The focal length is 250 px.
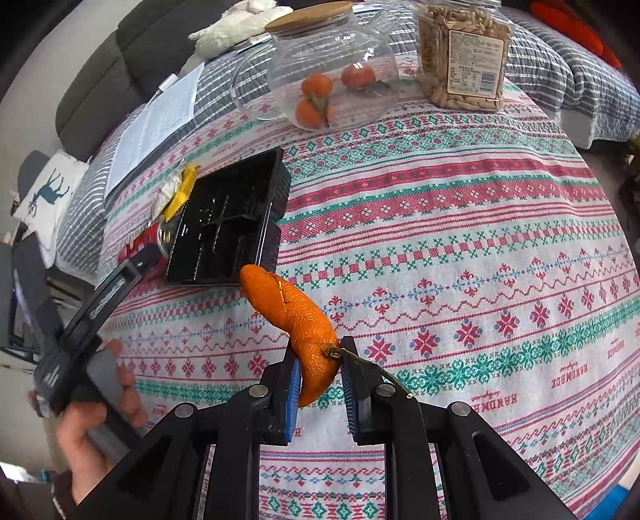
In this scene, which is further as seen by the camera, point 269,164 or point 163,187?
point 163,187

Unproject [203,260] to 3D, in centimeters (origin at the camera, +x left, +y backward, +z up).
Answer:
(11.3, -21.7, 2.0)

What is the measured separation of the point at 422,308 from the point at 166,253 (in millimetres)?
216

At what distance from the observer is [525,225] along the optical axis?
13.3cm

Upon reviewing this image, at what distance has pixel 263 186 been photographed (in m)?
0.19

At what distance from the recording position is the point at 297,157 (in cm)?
21.8

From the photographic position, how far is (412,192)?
17.0cm

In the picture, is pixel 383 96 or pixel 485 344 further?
pixel 383 96

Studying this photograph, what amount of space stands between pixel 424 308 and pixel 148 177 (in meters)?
0.45

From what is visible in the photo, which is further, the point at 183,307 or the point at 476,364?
the point at 183,307

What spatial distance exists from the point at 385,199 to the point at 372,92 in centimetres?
13.6

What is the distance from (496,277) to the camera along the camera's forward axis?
0.435 feet

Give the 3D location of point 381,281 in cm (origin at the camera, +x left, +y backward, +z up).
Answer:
(-3.9, -15.8, 0.0)

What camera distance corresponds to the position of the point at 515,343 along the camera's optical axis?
117 millimetres

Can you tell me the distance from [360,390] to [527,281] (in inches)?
5.43

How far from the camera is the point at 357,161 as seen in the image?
19.5 centimetres

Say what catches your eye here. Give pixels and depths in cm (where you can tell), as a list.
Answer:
- nut jar label [476,56]
- tablecloth [460,248]: 14.6 cm

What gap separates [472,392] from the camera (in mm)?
118
